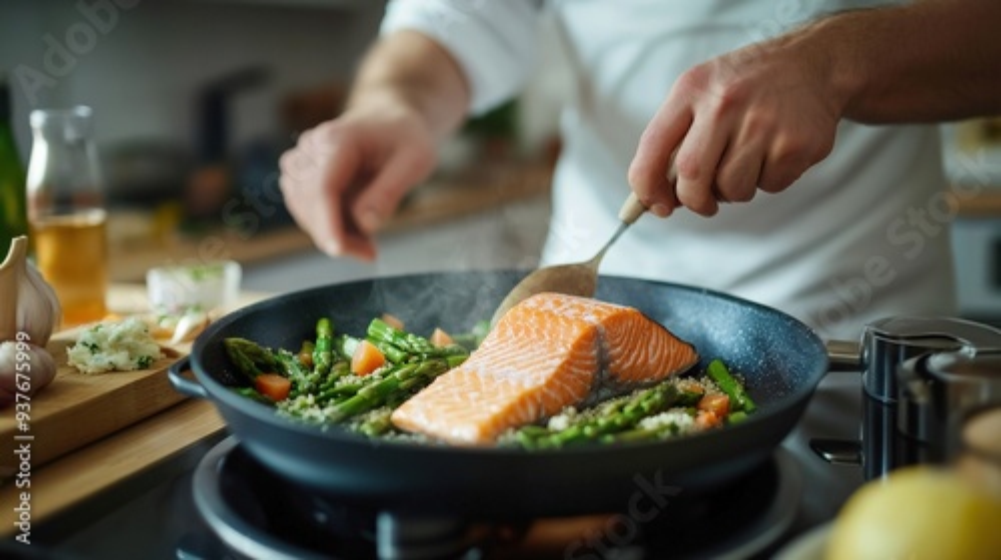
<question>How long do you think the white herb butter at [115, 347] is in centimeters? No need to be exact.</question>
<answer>Approximately 5 cm.</answer>
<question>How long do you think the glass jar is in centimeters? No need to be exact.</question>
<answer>Approximately 15 cm.</answer>
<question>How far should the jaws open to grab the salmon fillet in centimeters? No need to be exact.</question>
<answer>6 cm wide.</answer>
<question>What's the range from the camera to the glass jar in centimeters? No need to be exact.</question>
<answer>Around 107 cm.</answer>
